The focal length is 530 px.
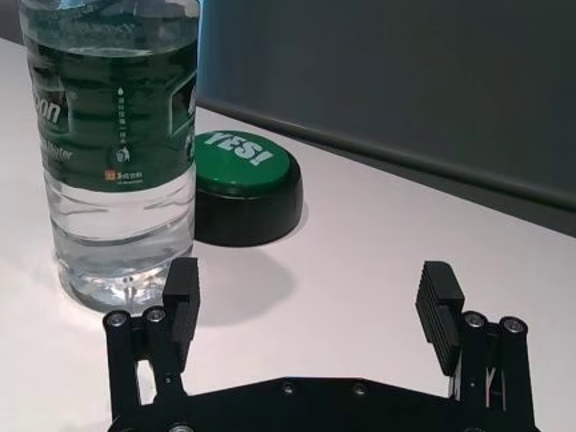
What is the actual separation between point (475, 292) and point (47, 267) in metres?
0.224

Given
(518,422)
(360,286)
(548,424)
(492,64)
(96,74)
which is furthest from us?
(492,64)

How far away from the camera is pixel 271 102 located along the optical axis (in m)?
0.872

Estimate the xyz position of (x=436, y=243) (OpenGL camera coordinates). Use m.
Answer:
(0.090, -0.017, -0.323)

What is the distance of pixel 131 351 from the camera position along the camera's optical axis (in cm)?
13.2

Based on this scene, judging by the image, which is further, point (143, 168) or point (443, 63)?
point (443, 63)

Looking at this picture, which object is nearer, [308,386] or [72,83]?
[308,386]

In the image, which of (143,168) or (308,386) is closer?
(308,386)

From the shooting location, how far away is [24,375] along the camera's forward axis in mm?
207

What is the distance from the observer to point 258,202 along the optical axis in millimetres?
282

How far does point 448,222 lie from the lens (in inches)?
13.58

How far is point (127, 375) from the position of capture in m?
0.126

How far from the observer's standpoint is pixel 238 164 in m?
0.293

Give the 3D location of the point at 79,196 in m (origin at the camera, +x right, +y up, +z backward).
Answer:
(-0.081, 0.008, -0.201)

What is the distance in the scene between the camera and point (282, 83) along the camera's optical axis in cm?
84.7

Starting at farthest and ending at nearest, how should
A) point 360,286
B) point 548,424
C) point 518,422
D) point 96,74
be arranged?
point 360,286 > point 548,424 > point 96,74 > point 518,422

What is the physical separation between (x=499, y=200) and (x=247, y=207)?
557mm

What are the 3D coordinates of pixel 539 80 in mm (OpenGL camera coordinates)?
(318, 172, -667)

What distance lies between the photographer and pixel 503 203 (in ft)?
2.423

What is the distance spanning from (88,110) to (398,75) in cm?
63.8

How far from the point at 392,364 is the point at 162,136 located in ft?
0.465

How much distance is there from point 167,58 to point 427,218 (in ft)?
0.712

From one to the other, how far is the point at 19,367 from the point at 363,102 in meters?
0.671
